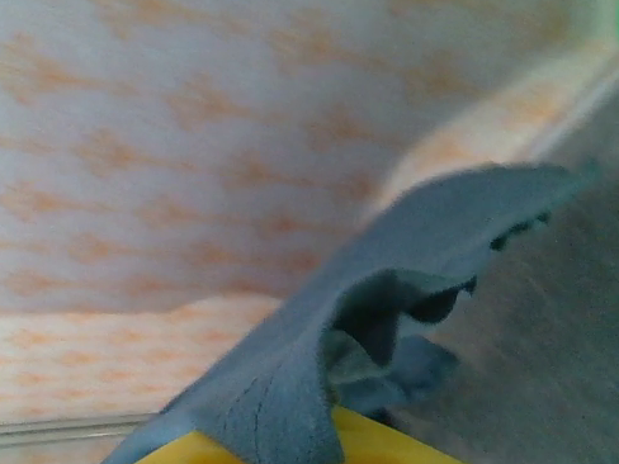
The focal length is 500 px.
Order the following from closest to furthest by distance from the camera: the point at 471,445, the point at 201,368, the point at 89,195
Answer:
the point at 89,195 < the point at 471,445 < the point at 201,368

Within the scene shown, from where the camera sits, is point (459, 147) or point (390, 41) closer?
point (390, 41)

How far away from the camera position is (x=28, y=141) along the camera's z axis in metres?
0.387

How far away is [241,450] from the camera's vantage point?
7.1cm

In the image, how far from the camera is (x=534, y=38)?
41.5 centimetres

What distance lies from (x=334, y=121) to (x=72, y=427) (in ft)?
2.638

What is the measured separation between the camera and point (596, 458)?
1.417 ft

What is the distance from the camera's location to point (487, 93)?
45.5cm

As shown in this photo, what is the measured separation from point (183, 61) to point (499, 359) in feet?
1.415

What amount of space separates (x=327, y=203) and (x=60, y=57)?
293 mm

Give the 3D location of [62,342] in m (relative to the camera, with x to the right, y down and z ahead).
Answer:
(-0.339, 0.152, 0.666)

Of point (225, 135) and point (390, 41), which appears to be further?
point (225, 135)

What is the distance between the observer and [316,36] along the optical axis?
37.0 cm

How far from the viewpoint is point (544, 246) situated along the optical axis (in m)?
0.495

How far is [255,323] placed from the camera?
2.442 ft

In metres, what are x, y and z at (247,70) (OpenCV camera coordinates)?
(-0.047, -0.124, 0.380)

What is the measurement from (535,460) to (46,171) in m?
0.529

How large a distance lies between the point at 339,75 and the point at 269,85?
5.7 cm

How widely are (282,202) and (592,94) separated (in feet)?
1.021

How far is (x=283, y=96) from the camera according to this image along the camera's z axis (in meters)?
0.408

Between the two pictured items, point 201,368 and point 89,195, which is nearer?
point 89,195

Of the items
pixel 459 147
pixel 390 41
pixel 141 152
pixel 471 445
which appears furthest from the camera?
pixel 471 445

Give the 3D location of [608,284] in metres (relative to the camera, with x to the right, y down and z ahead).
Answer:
(0.261, 0.046, 0.436)
